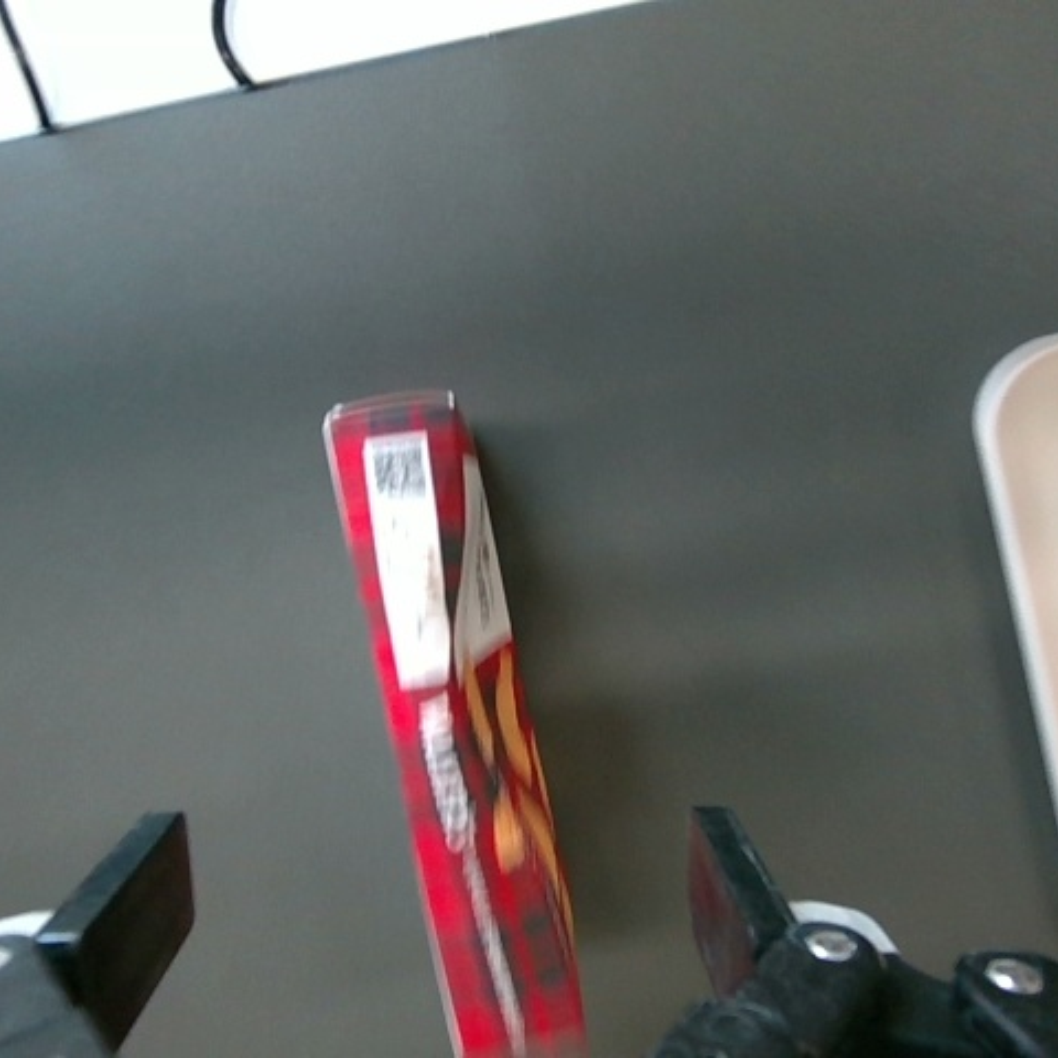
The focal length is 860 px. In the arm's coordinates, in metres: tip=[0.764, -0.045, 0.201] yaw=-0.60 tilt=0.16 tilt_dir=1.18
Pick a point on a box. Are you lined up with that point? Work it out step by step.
Box: pixel (446, 706)
Where the gripper would land: (462, 717)
Gap right in the image ≈ -0.004 m
Gap up in the image ≈ 0.003 m
Image right, in the arm's axes = (cos(yaw), sin(yaw)) = (cos(-0.60), sin(-0.60)) = (0.825, -0.565)
Image up, in the arm's axes = (-sin(yaw), cos(yaw)) = (0.565, 0.825)
Move = gap right × image right + gap up × image up = -0.004 × (0.825, -0.565) + 0.003 × (0.565, 0.825) = (-0.002, 0.005) m
Goal = tip + move = (0.764, -0.045) + (-0.002, 0.005) = (0.762, -0.040) m
Distance to move = √((-0.002)² + 0.005²) = 0.005 m
Lined up (within 0.02 m)? 0.005 < 0.02, so yes
